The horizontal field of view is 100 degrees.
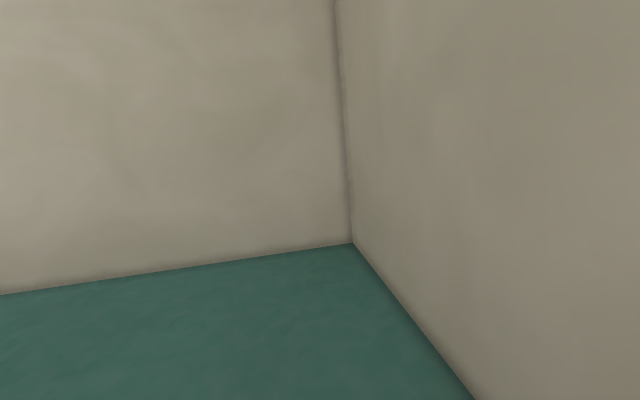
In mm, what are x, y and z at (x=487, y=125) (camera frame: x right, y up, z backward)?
(191, 85, -305)

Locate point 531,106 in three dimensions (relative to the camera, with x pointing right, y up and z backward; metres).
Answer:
(0.198, 0.087, -0.250)

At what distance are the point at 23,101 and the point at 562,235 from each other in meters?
1.280

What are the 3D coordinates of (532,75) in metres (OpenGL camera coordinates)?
(0.195, 0.114, -0.245)

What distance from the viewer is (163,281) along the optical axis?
872 millimetres

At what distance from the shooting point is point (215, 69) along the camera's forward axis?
33.88 inches

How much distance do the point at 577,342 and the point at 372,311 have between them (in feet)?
1.362

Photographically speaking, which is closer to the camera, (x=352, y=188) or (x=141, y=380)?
(x=141, y=380)

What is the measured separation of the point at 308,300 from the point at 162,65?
835 millimetres

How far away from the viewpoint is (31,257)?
34.82 inches

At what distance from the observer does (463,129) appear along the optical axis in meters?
0.345

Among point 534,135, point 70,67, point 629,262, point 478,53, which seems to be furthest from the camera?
point 70,67

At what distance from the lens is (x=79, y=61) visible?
0.803 m

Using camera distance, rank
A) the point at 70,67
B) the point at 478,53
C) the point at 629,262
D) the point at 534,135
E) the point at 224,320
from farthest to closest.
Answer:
the point at 70,67, the point at 224,320, the point at 478,53, the point at 534,135, the point at 629,262

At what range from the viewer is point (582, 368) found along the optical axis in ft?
0.767

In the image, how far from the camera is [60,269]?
905mm

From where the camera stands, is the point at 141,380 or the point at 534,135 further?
the point at 141,380

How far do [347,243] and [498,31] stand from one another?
84.1 cm

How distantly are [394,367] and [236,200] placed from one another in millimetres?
707

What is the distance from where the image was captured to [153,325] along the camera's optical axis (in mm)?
644

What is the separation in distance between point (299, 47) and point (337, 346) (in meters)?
0.875

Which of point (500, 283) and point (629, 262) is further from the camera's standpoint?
point (500, 283)

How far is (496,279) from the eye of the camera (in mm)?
321
